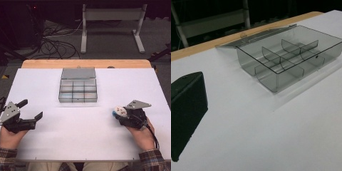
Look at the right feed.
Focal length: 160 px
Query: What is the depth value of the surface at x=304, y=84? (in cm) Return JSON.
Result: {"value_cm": 27.5}
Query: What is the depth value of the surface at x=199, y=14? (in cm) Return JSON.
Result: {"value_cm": 193.7}
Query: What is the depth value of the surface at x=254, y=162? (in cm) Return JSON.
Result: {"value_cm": 17.2}
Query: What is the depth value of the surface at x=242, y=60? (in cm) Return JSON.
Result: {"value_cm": 30.9}
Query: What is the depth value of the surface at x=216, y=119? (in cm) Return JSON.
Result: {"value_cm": 22.7}
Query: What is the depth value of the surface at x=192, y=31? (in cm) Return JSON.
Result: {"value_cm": 168.4}
